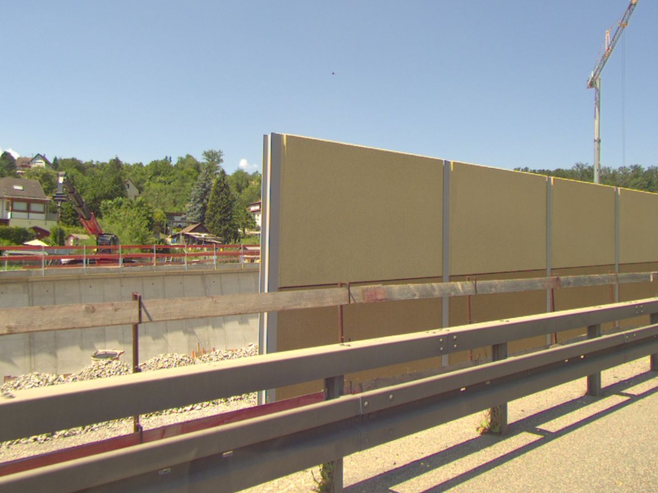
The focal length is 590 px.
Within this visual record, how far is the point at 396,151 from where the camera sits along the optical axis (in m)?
11.8

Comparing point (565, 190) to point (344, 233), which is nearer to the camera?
point (344, 233)

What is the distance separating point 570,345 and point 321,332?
3.95 metres

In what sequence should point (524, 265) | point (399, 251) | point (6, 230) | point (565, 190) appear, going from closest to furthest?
point (399, 251) → point (524, 265) → point (565, 190) → point (6, 230)

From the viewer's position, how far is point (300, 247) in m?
9.95

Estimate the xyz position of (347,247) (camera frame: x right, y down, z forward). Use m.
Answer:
(0.33, 0.02, 10.80)

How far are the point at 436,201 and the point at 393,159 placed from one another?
5.32 ft

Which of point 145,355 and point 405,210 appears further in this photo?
point 145,355

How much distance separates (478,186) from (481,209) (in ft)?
1.69

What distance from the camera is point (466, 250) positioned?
44.6 feet

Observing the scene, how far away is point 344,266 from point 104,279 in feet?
72.9

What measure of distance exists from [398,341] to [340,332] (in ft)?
5.57

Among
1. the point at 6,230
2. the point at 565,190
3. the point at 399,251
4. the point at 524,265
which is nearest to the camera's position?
the point at 399,251

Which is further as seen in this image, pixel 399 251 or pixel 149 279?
pixel 149 279

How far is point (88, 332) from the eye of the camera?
2829cm

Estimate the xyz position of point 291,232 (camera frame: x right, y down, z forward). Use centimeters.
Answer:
(-64, -22, 978)

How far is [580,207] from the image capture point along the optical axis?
59.1ft

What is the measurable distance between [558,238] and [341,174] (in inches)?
346

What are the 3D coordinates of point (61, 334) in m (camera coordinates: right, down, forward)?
(-12.94, 4.09, 27.31)

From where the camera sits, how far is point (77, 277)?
93.4 ft

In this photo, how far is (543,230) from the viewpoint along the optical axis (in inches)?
644

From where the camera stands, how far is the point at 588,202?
1840 centimetres

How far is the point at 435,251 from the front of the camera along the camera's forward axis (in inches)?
503
